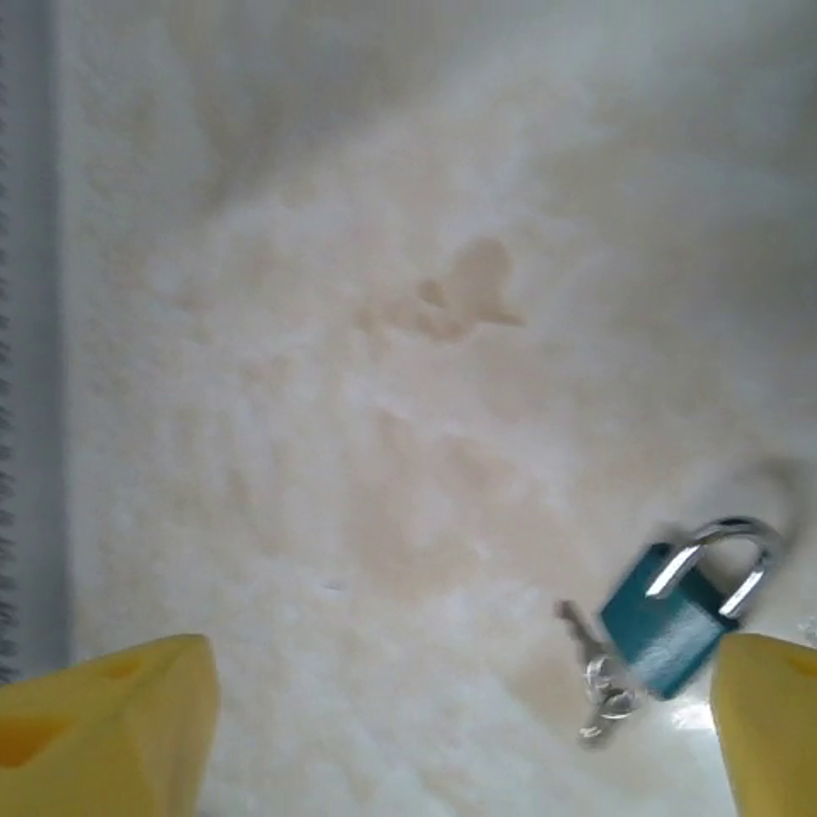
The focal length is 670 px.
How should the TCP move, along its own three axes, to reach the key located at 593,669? 3.3 cm to the right; 5.9 cm down; 5.5 cm forward
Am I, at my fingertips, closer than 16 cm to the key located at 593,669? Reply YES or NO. YES
